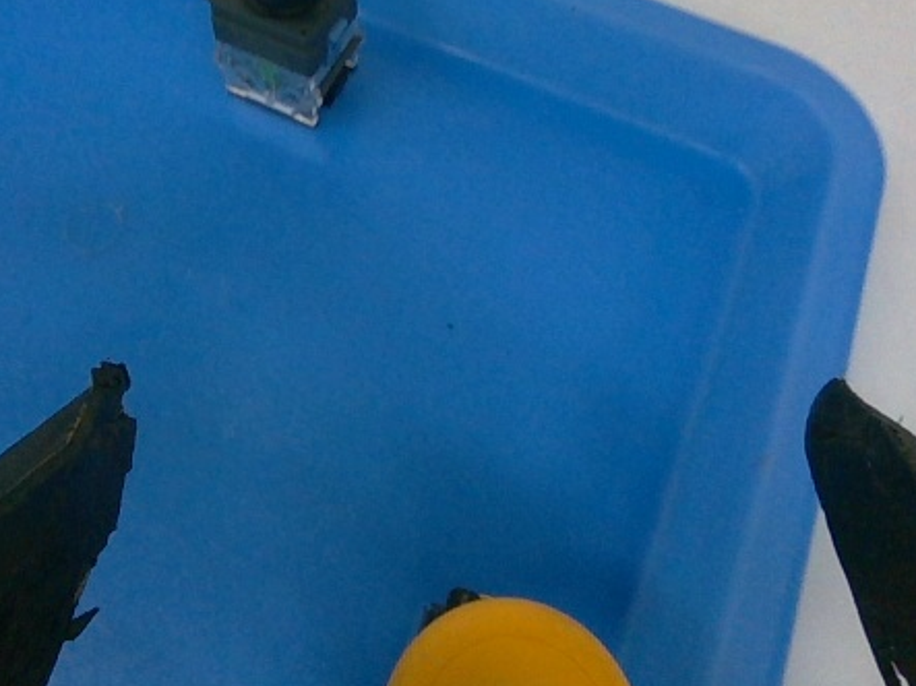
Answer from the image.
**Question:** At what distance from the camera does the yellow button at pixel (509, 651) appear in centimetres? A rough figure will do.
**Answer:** 12 centimetres.

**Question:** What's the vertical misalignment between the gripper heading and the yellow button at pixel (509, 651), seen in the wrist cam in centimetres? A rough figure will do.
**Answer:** Down 4 centimetres.

